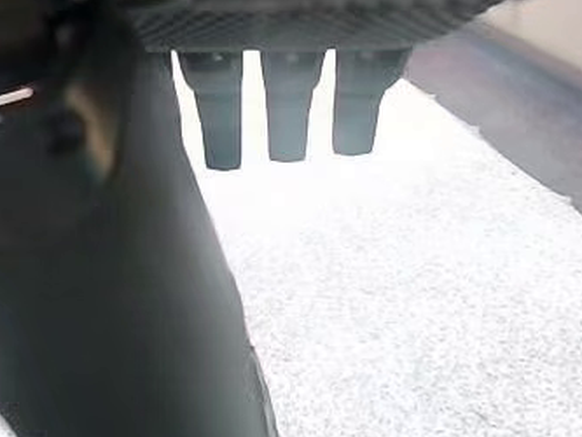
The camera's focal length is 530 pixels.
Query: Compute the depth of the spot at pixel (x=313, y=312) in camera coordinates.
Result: 54.4cm
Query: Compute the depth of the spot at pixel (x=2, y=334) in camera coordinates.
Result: 6.2cm
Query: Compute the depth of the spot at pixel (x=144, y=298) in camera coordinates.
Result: 6.8cm
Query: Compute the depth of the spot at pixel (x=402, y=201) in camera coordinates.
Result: 66.4cm
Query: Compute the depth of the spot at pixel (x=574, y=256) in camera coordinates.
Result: 57.9cm
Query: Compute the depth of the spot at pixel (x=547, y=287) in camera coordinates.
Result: 54.9cm
